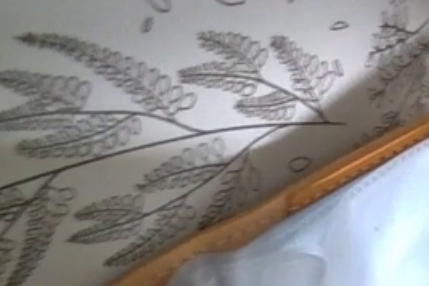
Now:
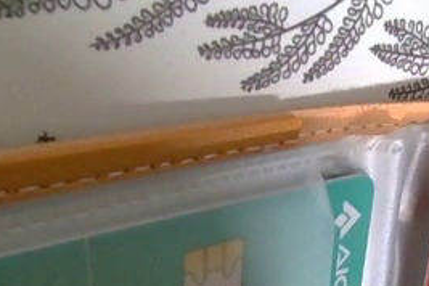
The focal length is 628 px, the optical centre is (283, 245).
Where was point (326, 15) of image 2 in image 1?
[4, 237]
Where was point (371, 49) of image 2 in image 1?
[69, 239]
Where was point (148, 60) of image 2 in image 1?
out of view
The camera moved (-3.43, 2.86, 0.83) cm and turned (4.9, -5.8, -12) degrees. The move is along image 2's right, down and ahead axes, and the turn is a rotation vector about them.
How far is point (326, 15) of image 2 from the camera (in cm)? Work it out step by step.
In image 1: (4, 237)
Lens distortion: small
With the camera's turn undone = (4, 237) rotated by (-4.9, 5.8, 12) degrees = (79, 241)
Parallax in x = 79 - 326 = -247 px
Pixels from centre = 79 - 283 = -204 px
Depth = (focal length * move right - pixels from centre * move ahead) / parallax = (628 * (-3.43) - (-204) * 0.83) / (-247) = (-2154.04 - (-169.32)) / (-247) = -1984.72 / (-247) = 8.0 cm
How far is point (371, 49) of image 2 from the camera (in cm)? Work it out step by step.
In image 1: (69, 239)
Lens distortion: small
With the camera's turn undone = (69, 239) rotated by (-4.9, 5.8, 12) degrees = (138, 255)
Parallax in x = 138 - 371 = -233 px
Pixels from centre = 138 - 283 = -145 px
Depth = (focal length * move right - pixels from centre * move ahead) / parallax = (628 * (-3.43) - (-145) * 0.83) / (-233) = (-2154.04 - (-120.35)) / (-233) = -2033.69 / (-233) = 8.7 cm
